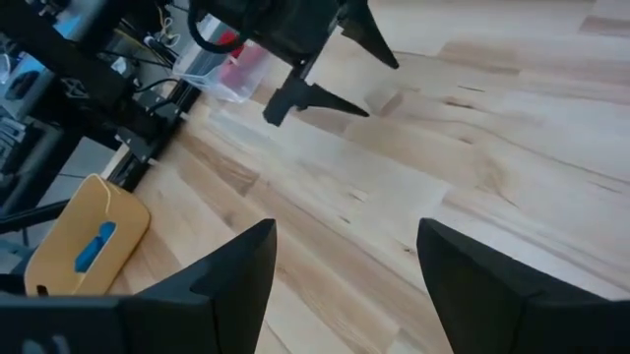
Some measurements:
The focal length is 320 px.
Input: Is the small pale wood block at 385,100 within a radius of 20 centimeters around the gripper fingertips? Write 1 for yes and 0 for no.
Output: 0
